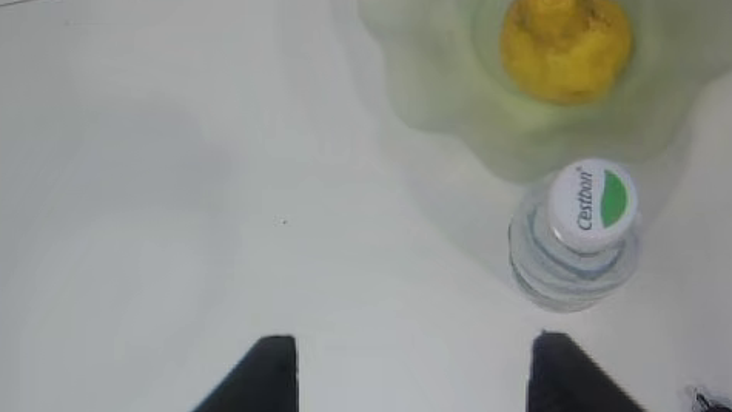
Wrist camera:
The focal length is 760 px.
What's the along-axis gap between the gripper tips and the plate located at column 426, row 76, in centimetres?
34.9 cm
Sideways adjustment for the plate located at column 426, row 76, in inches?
0.5 in to the right
